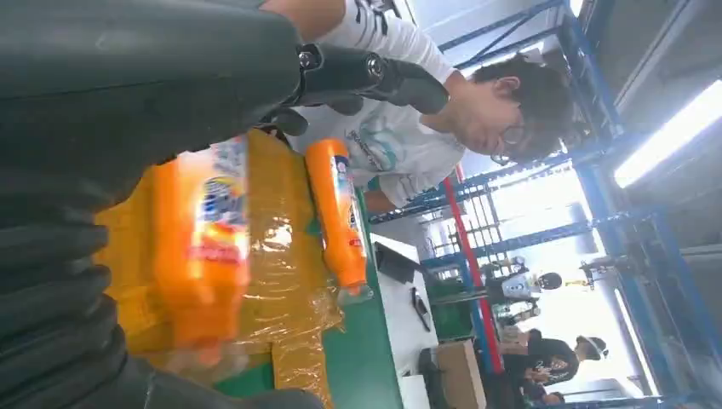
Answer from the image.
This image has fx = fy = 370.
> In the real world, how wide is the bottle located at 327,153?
2.7 in
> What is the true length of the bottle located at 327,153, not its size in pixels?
10.8 in
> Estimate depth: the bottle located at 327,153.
24.5 in
